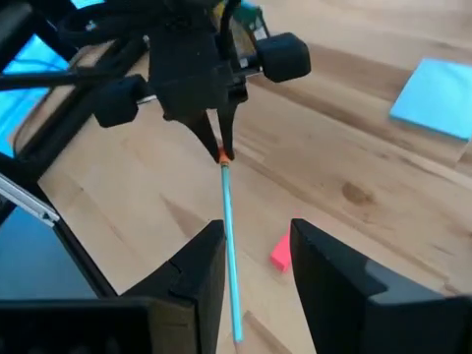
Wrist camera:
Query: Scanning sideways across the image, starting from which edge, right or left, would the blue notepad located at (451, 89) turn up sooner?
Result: right
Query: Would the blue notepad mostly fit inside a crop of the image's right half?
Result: yes
